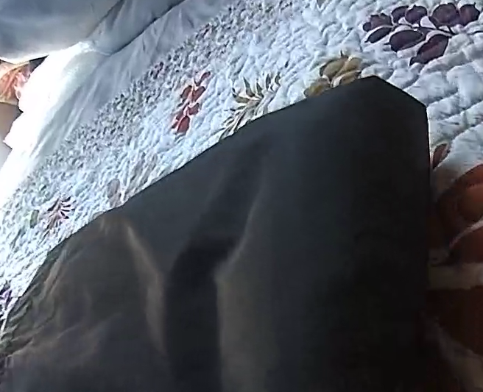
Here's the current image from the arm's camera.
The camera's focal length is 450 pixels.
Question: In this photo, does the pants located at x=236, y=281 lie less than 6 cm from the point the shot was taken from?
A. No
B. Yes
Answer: A

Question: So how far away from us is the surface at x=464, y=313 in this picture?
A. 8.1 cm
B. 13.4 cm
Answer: B

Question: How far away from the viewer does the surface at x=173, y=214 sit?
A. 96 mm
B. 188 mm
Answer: B

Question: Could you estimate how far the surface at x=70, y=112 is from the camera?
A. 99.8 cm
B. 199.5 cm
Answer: A

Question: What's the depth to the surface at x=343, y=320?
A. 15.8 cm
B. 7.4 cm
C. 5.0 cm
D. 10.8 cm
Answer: D

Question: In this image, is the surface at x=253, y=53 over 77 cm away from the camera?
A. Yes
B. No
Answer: B

